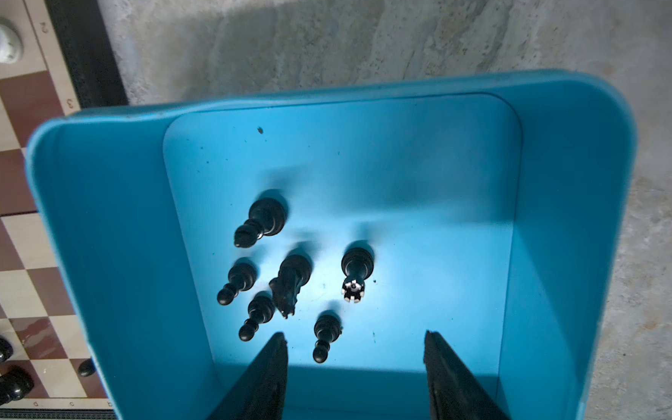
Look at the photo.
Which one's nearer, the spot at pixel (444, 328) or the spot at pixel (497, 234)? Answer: the spot at pixel (497, 234)
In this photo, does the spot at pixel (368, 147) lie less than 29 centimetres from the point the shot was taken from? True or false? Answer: true
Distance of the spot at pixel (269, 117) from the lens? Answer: about 12.9 centimetres
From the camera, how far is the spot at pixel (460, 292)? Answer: about 13.9 centimetres
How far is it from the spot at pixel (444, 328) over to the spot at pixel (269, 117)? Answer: about 14.5 centimetres
